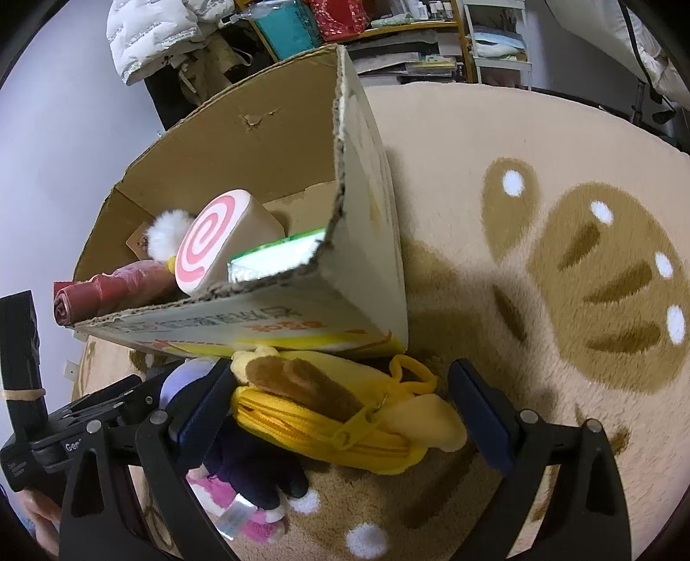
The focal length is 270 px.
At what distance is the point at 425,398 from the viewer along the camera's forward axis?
0.08m

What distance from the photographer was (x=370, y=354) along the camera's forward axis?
0.405 feet

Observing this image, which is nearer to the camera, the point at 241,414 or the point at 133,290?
the point at 241,414

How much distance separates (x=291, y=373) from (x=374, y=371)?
0.115 feet

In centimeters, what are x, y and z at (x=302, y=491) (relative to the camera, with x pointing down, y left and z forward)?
(10.4, 2.1, 10.5)

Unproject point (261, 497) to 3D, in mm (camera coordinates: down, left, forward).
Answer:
(95, 37, 88)

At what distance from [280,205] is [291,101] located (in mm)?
97

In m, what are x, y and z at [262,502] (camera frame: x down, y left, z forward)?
(0.098, 0.037, 0.087)

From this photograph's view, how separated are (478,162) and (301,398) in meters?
0.21

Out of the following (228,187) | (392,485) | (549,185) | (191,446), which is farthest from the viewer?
(228,187)

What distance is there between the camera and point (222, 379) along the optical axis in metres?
0.09

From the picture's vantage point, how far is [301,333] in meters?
0.08

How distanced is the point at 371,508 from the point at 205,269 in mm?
171

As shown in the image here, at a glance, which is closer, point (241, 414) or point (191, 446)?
point (191, 446)

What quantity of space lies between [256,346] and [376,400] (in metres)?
0.05

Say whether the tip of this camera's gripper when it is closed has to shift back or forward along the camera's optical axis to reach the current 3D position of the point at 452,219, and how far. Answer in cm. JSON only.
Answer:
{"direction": "forward", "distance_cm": 3.5}

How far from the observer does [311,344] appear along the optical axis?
10.0cm

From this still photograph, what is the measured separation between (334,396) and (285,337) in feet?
0.09

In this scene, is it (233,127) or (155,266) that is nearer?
(233,127)

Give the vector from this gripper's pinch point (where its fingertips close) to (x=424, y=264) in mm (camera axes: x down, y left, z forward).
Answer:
(-50, -48, 28)

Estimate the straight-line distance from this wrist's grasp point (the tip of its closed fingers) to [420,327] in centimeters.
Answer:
4.5

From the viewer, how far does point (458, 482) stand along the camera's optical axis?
99 millimetres

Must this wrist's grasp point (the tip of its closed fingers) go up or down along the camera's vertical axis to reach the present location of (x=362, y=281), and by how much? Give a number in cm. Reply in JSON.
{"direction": "up", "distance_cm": 3.8}

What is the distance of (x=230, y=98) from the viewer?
130 mm

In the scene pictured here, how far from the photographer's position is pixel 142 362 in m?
0.22

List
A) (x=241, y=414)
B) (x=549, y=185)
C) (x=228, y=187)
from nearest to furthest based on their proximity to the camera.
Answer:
1. (x=241, y=414)
2. (x=549, y=185)
3. (x=228, y=187)

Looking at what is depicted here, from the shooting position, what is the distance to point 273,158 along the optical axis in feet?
0.59
